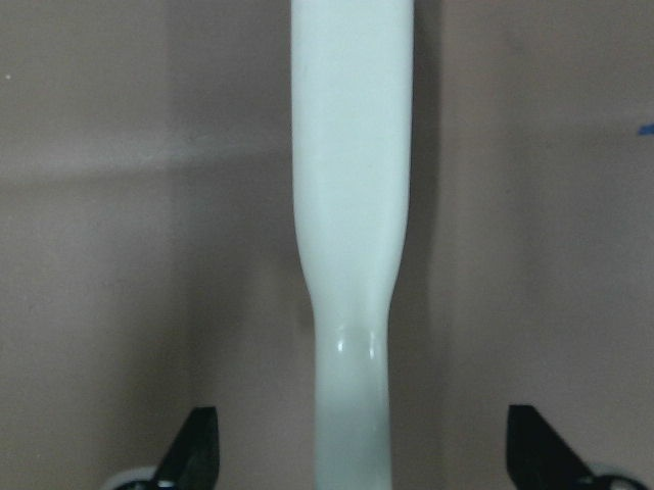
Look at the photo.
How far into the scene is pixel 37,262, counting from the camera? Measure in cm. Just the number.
21.3
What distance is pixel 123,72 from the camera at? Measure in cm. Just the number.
20.7
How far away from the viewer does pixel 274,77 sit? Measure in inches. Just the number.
8.1
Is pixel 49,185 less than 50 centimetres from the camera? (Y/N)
Y
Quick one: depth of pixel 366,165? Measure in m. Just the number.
0.151
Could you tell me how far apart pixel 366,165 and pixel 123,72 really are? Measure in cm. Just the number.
12.7
